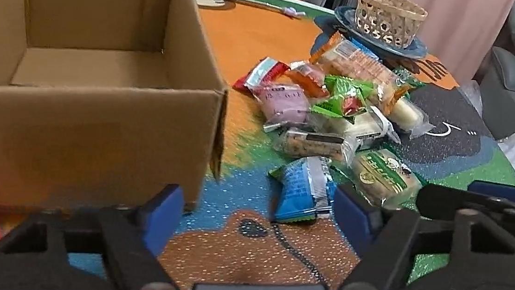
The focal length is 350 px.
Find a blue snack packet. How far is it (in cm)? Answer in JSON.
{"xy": [307, 193], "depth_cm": 22.1}
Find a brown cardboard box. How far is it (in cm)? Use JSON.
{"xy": [124, 107], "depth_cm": 13.6}
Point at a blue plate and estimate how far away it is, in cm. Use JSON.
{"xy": [346, 13], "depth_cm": 53.2}
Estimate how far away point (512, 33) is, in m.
1.66
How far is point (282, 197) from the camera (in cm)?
22.5
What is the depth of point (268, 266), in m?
0.20
